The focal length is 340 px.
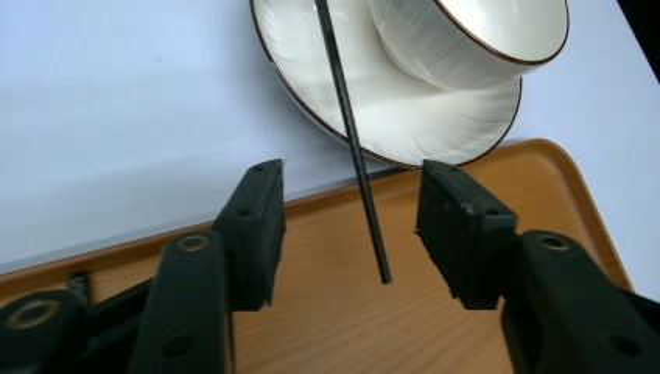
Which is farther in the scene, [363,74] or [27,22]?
[363,74]

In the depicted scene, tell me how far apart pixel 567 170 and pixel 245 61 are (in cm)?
24.2

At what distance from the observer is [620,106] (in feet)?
1.059

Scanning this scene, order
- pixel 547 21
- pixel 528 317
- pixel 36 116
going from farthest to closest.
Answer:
pixel 547 21 > pixel 36 116 > pixel 528 317

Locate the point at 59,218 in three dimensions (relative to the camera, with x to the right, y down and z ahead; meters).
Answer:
(-0.111, 0.013, 0.137)

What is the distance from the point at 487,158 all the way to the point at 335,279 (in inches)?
5.33

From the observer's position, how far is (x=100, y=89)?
0.511 ft

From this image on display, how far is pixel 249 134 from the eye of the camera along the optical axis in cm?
17.8

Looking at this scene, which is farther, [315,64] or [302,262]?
[315,64]

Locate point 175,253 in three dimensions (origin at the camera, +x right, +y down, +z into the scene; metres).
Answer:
(-0.032, 0.014, 0.070)

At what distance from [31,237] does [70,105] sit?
59 mm

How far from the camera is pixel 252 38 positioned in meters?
0.194

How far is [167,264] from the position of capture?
67 mm

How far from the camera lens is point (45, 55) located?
15.1cm

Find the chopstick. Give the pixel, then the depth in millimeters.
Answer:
(358, 173), 156 millimeters

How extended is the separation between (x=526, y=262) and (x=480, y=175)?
16.9 centimetres

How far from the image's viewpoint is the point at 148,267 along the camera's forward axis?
141 millimetres

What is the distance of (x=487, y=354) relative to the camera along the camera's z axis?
192 mm
